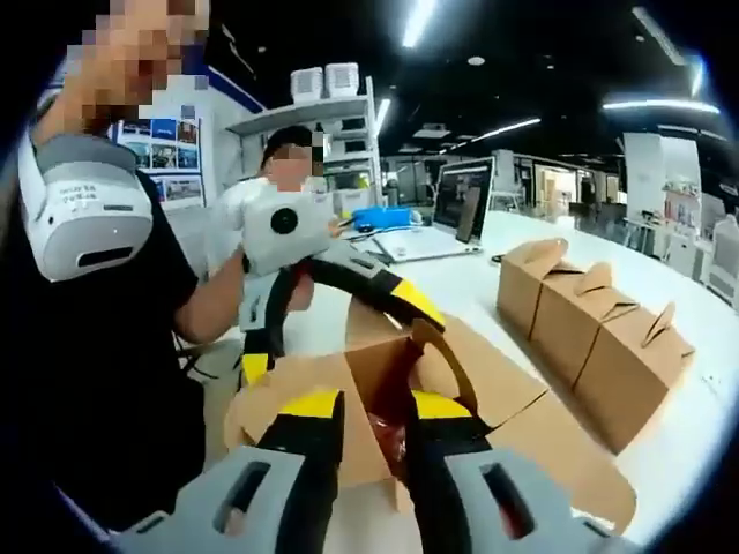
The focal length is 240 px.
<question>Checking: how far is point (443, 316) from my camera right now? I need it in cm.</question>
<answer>17.8</answer>
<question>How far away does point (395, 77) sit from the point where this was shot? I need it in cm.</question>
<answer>264.1</answer>
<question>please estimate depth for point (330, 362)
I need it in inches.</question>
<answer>5.8</answer>
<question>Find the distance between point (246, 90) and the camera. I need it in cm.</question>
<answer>207.5</answer>
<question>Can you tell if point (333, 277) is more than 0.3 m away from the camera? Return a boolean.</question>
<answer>False</answer>
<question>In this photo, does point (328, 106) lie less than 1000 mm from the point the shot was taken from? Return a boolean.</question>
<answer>False</answer>
